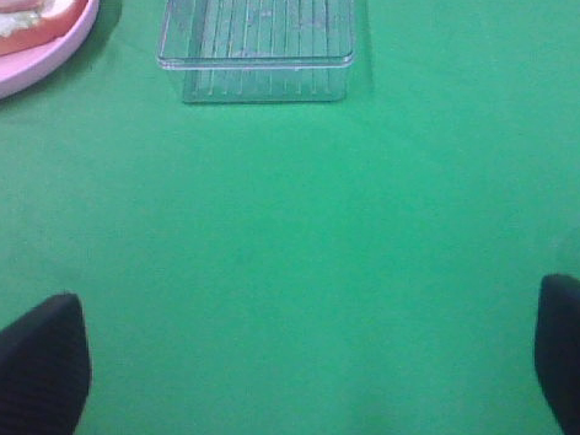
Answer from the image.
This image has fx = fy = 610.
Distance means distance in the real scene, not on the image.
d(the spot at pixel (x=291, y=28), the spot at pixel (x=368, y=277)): 9 inches.
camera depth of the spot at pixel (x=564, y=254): 15 inches.
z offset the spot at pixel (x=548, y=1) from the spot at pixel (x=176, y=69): 3 inches.
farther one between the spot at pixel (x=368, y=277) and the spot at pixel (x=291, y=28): The spot at pixel (x=291, y=28).
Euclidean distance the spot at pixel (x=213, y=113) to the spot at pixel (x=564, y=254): 10 inches.
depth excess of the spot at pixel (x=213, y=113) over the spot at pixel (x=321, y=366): 4 inches.
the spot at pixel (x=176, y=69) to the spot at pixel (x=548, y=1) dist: 12 inches.
